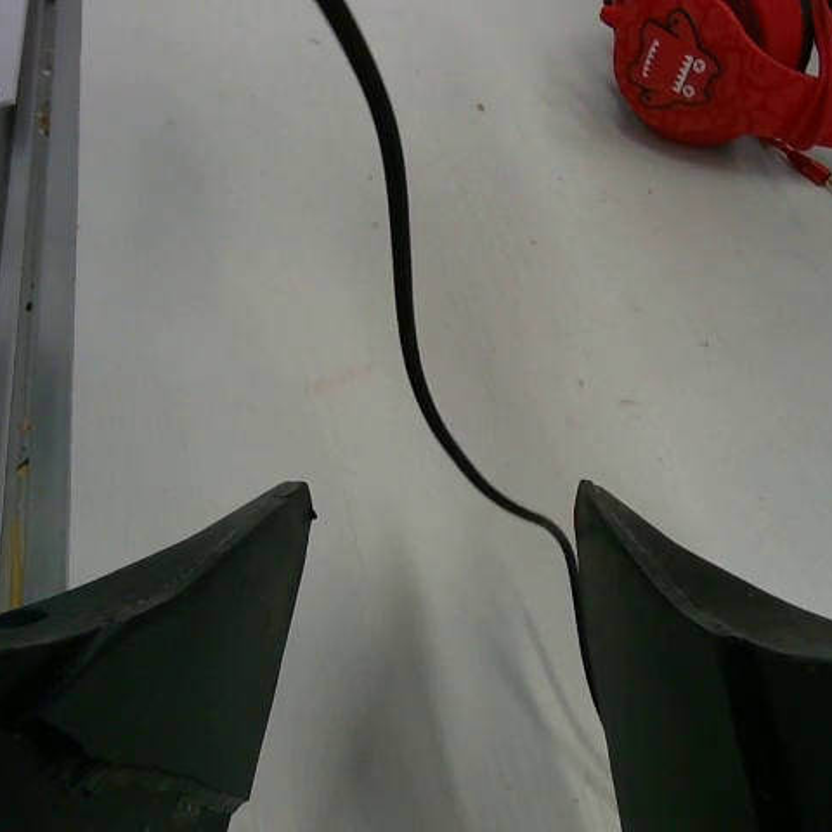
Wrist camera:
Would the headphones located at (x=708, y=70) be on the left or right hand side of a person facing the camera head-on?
left
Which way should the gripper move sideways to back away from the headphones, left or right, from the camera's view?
left
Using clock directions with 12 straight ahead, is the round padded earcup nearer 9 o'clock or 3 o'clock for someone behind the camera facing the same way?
3 o'clock
